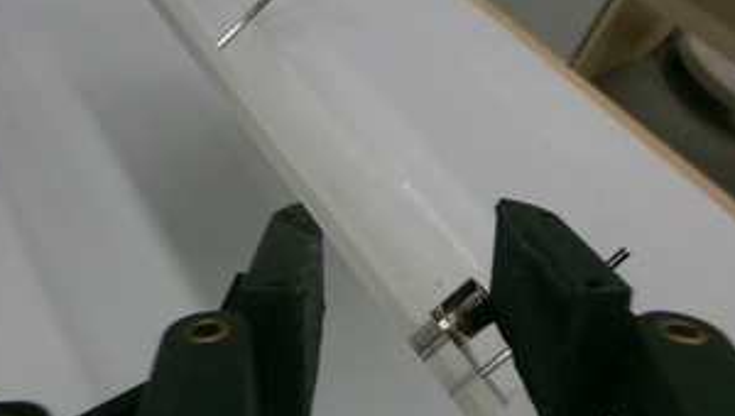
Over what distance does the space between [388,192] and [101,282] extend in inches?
6.68

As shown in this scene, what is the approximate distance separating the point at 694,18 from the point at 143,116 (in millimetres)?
1360

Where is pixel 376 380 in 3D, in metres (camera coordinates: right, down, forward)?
(0.004, 0.084, 0.257)

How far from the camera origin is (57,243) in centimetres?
26.5

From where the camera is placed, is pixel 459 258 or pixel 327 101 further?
pixel 327 101

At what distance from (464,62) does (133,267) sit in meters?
0.308

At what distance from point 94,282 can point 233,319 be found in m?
0.221

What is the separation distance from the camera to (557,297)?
0.077 meters

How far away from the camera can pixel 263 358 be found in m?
0.075

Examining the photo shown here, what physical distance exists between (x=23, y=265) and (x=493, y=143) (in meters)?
0.301

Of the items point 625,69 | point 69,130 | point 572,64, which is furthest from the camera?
point 625,69

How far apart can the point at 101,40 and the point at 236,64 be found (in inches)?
3.64

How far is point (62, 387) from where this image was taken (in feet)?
0.738

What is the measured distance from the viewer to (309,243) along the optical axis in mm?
88

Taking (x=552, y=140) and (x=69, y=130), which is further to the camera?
(x=552, y=140)

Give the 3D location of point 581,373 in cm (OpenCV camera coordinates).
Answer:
(3.0, 2.4, 7.5)

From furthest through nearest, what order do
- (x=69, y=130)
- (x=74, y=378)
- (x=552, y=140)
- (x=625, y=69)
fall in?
(x=625, y=69)
(x=552, y=140)
(x=69, y=130)
(x=74, y=378)

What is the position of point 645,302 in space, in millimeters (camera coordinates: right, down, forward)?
(171, 58, 326)

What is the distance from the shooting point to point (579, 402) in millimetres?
77

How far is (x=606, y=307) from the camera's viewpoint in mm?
72

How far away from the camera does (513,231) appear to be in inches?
3.64

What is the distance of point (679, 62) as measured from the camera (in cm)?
181.8

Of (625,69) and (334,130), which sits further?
(625,69)
